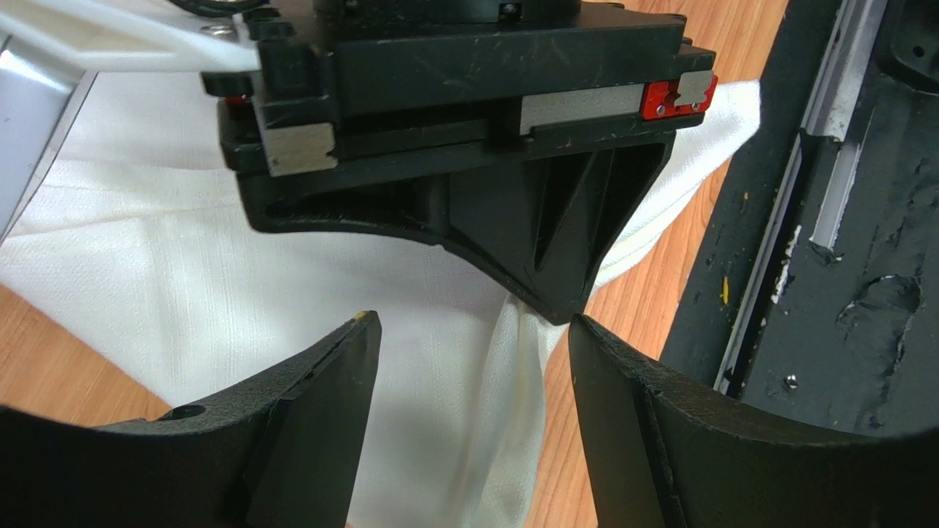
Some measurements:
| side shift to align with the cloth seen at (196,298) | 0.11 m left |
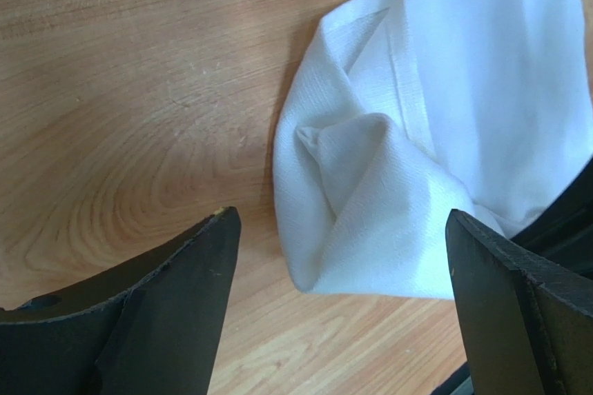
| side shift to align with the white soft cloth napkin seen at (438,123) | 0.05 m right |
